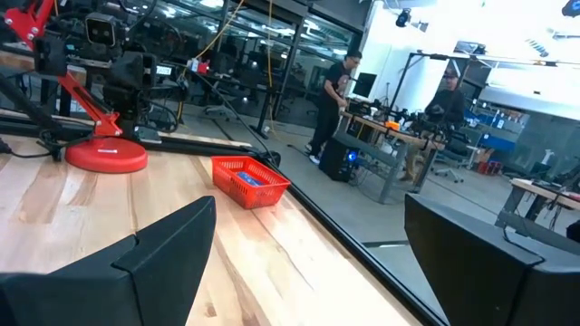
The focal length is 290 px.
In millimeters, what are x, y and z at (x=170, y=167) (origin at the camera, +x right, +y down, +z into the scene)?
(-264, 17, 666)

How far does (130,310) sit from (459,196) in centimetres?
477.8

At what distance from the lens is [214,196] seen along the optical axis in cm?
60.0

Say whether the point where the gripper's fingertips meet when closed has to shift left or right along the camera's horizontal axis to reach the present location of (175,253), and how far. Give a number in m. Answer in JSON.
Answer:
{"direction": "left", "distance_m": 0.040}

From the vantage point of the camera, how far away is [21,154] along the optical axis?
0.53 metres

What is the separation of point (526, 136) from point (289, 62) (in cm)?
398.5

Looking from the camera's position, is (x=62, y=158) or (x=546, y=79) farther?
(x=546, y=79)

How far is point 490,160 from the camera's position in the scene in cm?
495.6

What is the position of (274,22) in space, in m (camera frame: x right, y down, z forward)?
(-0.221, -2.199, 4.686)

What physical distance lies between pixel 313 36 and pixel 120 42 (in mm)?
4938

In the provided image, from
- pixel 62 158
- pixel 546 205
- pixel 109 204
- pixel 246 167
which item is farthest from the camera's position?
pixel 546 205

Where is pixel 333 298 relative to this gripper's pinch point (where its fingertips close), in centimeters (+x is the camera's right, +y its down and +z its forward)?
(5.2, 17.2, 29.9)

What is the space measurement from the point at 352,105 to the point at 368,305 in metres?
3.55

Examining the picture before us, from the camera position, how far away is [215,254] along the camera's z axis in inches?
16.77

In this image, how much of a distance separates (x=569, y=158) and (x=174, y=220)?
5.82 meters

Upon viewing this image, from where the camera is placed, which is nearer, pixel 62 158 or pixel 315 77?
pixel 62 158

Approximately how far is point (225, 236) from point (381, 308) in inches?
10.05

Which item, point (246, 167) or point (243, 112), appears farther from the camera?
point (243, 112)

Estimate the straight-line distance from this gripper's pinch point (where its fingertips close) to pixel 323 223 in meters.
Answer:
0.52

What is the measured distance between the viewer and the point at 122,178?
0.56 metres

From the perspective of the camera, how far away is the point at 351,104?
12.435ft

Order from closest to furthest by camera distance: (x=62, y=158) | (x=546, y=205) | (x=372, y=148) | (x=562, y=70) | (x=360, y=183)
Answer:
(x=62, y=158)
(x=546, y=205)
(x=372, y=148)
(x=360, y=183)
(x=562, y=70)

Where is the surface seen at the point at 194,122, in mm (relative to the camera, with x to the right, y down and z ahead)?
(-1306, -529, 4129)

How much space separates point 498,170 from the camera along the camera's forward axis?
488.4 centimetres

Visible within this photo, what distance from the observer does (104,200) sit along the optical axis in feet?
1.55

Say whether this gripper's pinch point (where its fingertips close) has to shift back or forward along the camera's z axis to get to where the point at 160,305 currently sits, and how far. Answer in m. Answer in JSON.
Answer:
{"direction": "back", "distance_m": 0.039}

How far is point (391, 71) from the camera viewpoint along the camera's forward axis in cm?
504.8
